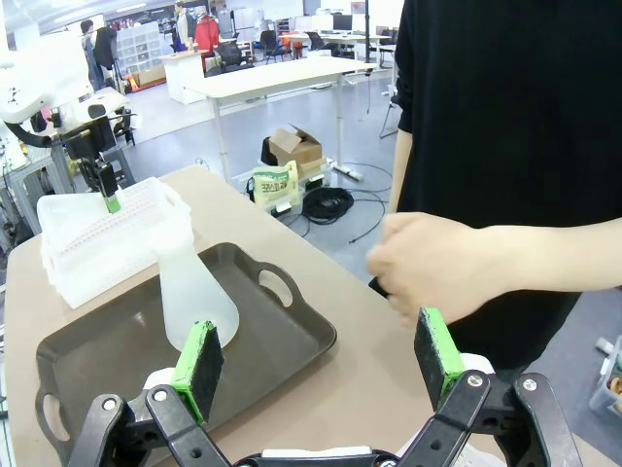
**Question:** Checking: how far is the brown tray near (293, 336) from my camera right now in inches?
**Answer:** 18.0 in

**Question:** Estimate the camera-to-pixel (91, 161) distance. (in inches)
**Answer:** 20.0 in

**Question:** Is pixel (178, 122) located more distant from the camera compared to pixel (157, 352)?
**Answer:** yes

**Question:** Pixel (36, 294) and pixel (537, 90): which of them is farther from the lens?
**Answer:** pixel (36, 294)

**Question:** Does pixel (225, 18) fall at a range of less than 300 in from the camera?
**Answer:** yes

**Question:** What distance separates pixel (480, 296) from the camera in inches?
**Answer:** 10.4 in

